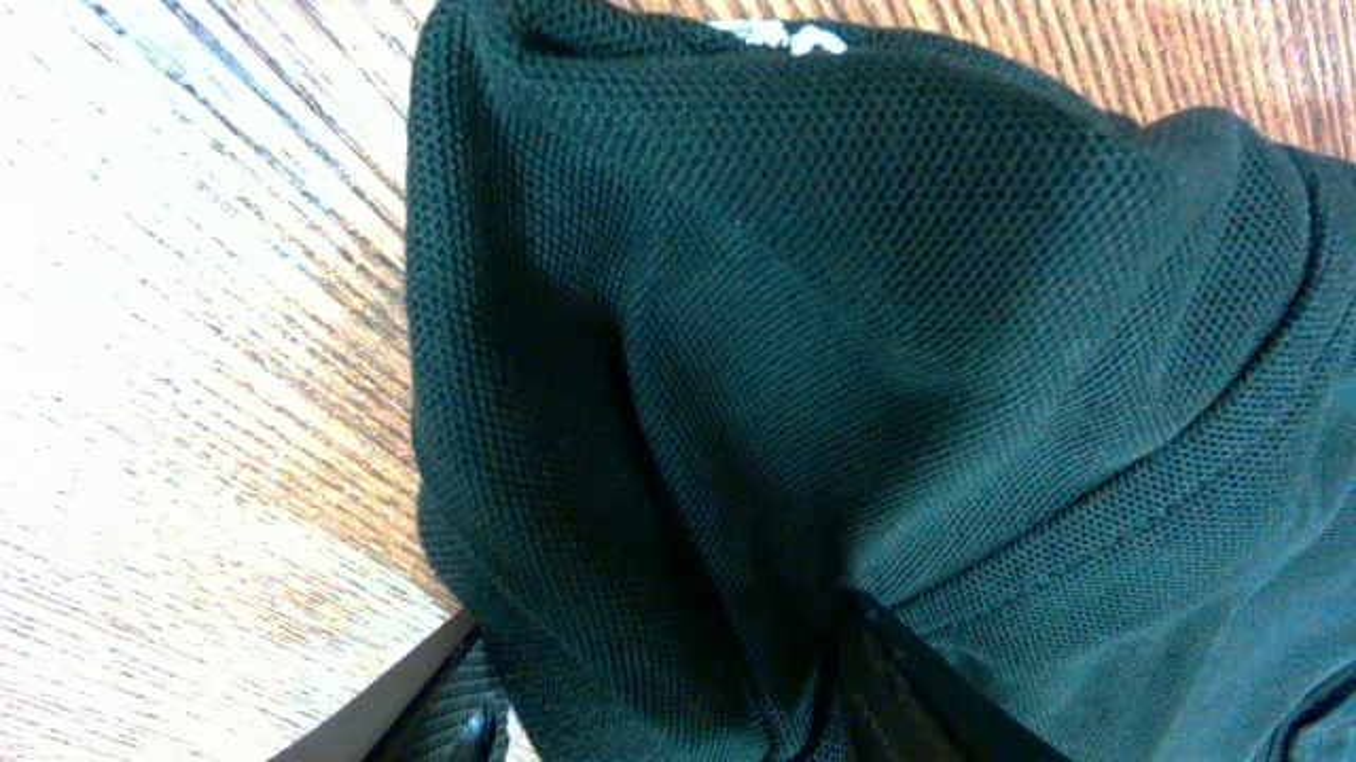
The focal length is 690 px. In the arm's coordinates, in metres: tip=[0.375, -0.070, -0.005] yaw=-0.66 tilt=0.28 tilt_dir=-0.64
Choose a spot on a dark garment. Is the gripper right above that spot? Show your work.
Dark garment: at (882, 329)
Going straight down, the gripper lands at: (672, 625)
Error right in the picture ~ 0.022 m
Error up in the picture ~ 0.045 m
Picture right, in the arm's axes = (cos(yaw), sin(yaw)) = (cos(-0.66), sin(-0.66)) = (0.790, -0.613)
Picture up, in the arm's axes = (-sin(yaw), cos(yaw)) = (0.613, 0.790)
Move = error right * picture right + error up * picture up = 0.022 * (0.790, -0.613) + 0.045 * (0.613, 0.790) = (0.045, 0.022) m
New position = tip + move = (0.375, -0.070) + (0.045, 0.022) = (0.420, -0.048) m
Length of the move = sqrt(0.045**2 + 0.022**2) = 0.050 m
Lined up (within 0.02 m)? 0.050 >= 0.02, so no
